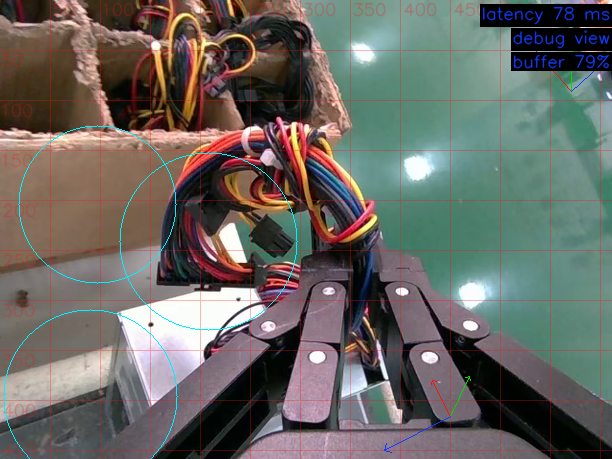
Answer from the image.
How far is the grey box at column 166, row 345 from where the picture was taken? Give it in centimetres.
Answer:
About 24.4 centimetres.
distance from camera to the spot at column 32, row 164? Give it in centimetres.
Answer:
I'd say 23.6 centimetres.
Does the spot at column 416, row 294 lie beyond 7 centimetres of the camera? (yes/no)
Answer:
Yes.
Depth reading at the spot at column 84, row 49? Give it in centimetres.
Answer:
28.3 centimetres.
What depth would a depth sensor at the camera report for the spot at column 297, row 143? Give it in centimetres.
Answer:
Looks like 13.6 centimetres.
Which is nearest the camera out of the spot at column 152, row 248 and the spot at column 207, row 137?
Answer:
The spot at column 207, row 137 is the nearer one.
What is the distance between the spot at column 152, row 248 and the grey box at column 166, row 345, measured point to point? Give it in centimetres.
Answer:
29.4 centimetres or so.
